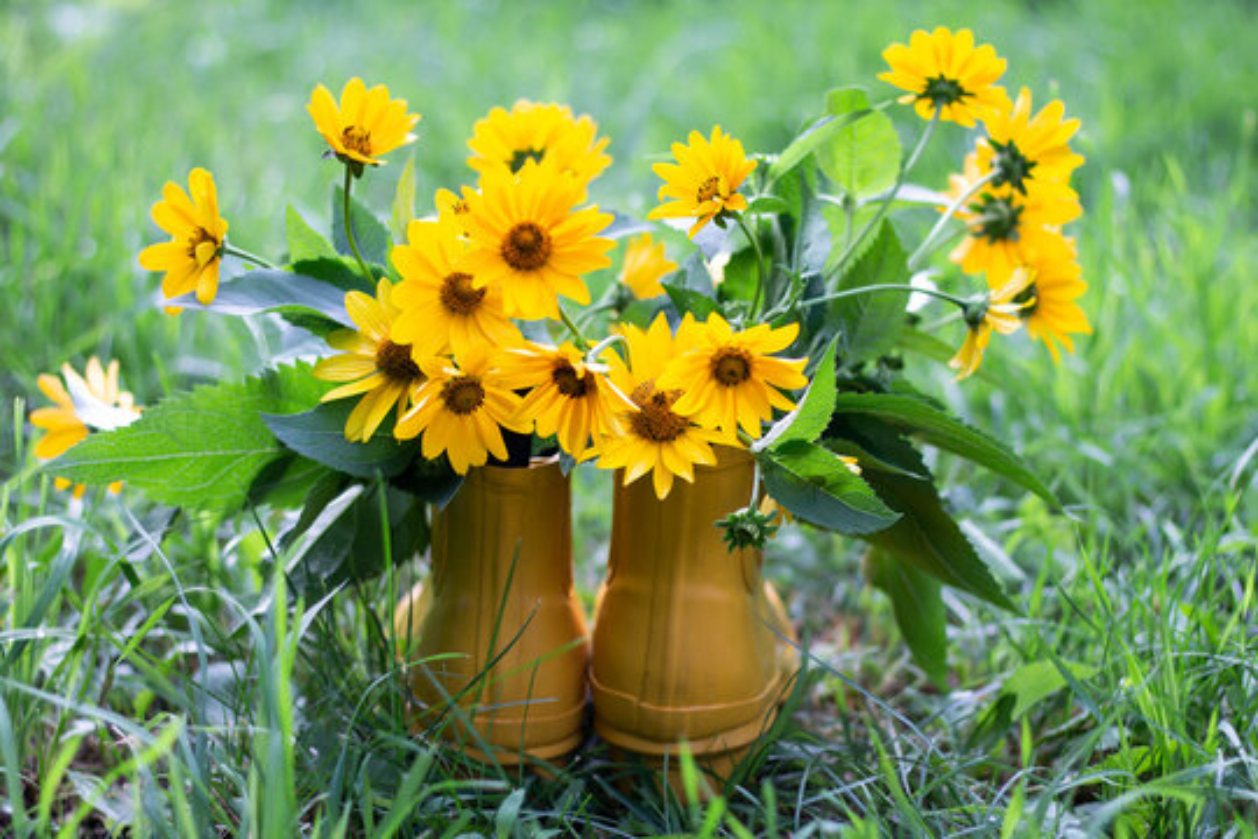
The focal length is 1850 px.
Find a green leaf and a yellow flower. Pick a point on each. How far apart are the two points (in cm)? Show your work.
Green leaf: pixel (196, 441), depth ≈ 85.9 cm
Yellow flower: pixel (653, 416), depth ≈ 78.5 cm
Difference across the image ≈ 21.1 cm
Depth difference = 85.9 - 78.5 = 7.4 cm
Straight-line distance = sqrt(difference across the image^2 + depth difference^2) = sqrt(21.1^2 + 7.4^2) = 22.4 cm
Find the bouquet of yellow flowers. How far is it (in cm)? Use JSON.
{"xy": [620, 346], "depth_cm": 85.2}
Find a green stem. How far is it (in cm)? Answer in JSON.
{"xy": [886, 290], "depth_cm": 88.3}
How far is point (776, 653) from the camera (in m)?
0.91
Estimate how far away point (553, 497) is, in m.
0.87
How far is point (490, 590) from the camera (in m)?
0.87
